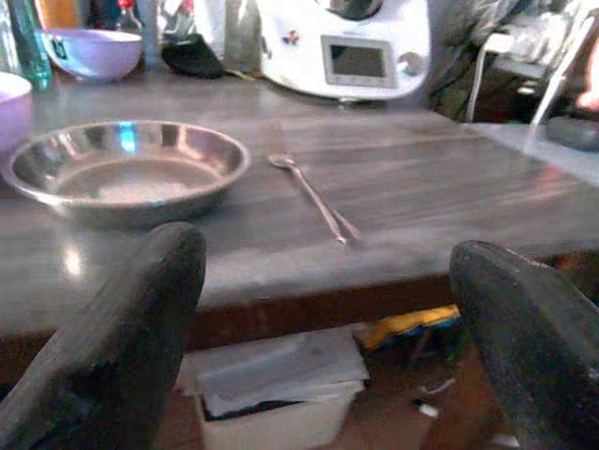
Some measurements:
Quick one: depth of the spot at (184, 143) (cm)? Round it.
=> 32
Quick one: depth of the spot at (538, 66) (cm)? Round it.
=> 69
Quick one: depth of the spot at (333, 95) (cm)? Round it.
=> 58
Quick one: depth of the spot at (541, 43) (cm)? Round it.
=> 70
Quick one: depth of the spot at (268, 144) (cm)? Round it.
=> 41
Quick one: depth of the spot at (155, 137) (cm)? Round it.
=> 32
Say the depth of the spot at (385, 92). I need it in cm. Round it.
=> 60
